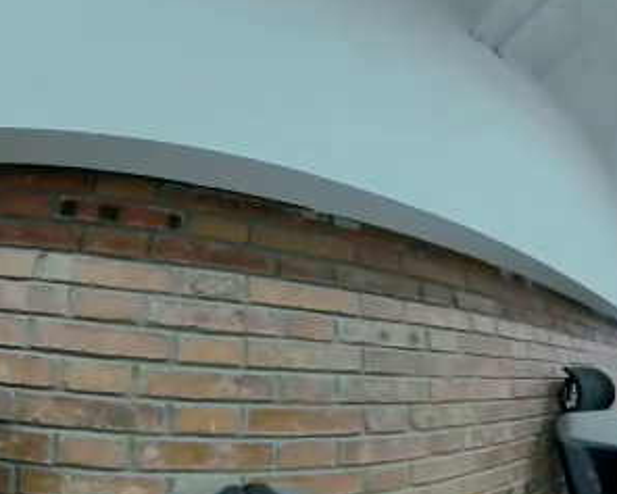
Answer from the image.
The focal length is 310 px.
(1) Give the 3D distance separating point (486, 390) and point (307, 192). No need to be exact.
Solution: 26in
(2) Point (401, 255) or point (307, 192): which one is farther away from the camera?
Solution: Point (401, 255)
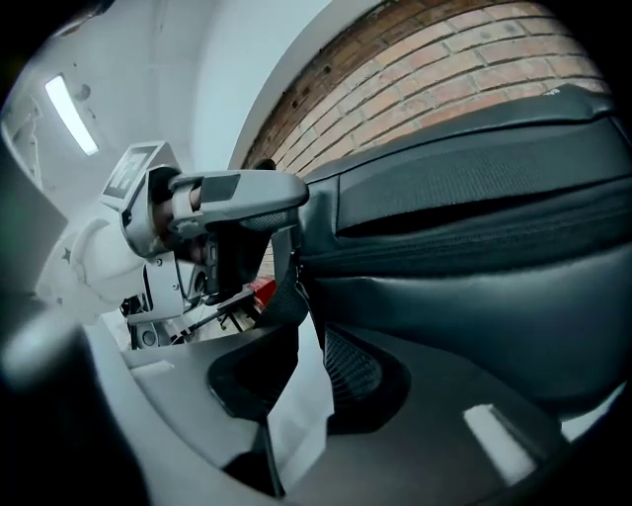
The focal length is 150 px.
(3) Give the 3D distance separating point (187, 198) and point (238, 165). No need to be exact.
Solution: 40in
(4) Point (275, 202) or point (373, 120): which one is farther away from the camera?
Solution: Point (373, 120)
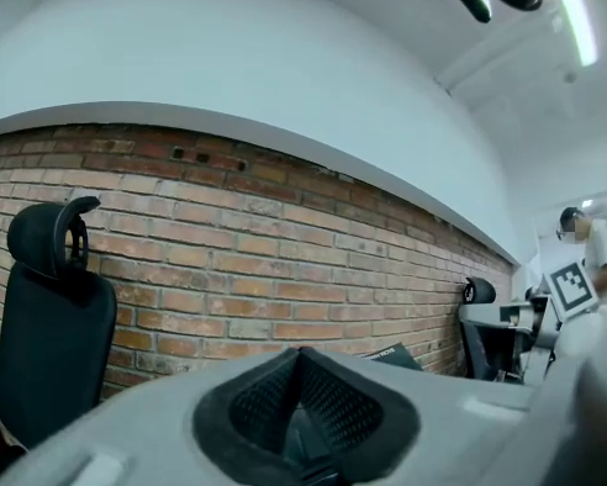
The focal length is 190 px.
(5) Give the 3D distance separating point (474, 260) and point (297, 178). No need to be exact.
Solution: 52in
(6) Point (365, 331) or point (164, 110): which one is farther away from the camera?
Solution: Point (365, 331)
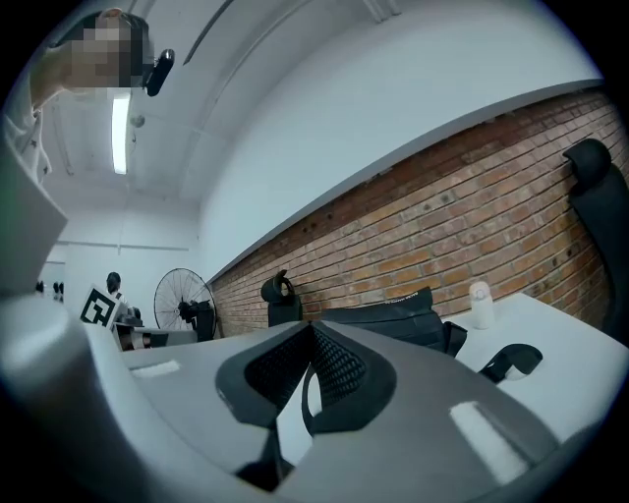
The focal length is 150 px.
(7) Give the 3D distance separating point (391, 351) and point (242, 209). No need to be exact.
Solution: 53in
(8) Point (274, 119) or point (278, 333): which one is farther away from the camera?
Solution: Point (274, 119)
